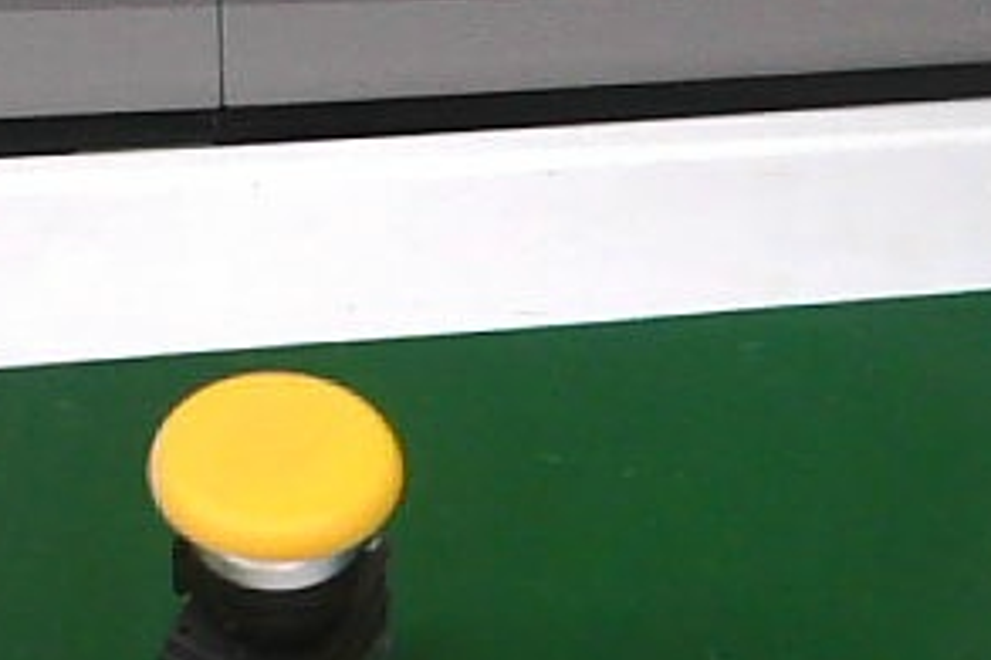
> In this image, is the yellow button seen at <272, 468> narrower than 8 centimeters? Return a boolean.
true
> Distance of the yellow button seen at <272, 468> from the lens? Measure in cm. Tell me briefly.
The yellow button seen at <272, 468> has a depth from the camera of 24 centimeters.
